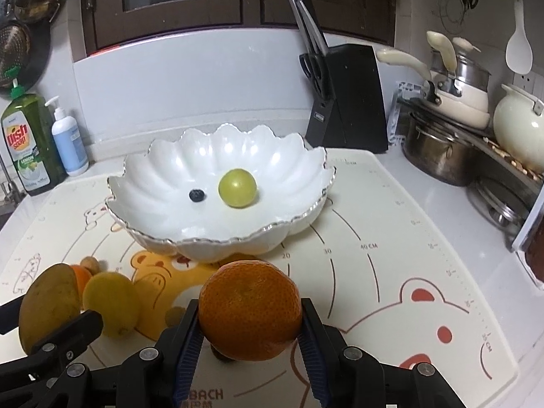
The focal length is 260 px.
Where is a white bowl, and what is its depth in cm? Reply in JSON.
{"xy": [150, 202], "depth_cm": 33.9}
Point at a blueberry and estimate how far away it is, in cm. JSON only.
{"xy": [196, 194], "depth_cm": 33.9}
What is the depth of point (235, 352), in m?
0.097
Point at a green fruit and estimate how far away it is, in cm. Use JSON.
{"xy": [237, 187], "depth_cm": 30.9}
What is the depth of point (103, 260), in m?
0.282
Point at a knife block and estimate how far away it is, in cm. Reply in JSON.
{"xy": [350, 119], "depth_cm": 42.6}
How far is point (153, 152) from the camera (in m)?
0.368
